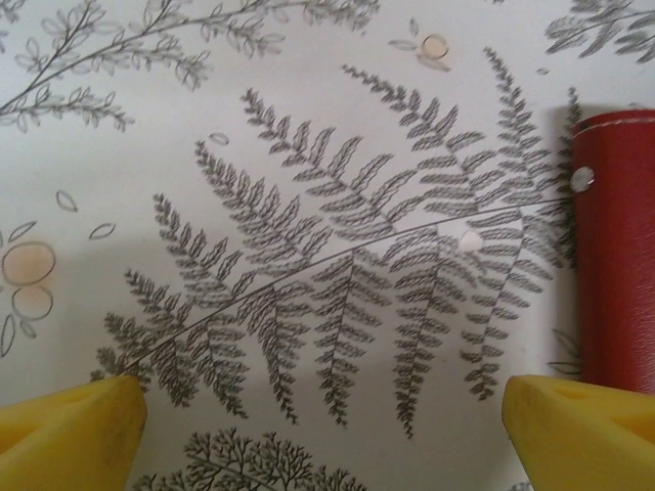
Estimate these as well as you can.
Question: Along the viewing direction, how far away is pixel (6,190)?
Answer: 4.0 in

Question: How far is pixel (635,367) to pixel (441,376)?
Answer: 1.9 in

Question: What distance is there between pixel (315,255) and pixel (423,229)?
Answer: 1.2 in

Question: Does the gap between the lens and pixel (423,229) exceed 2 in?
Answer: yep

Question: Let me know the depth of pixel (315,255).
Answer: 4.2 in

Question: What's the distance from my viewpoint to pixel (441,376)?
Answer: 4.2 in

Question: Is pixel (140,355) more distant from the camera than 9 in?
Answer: nope

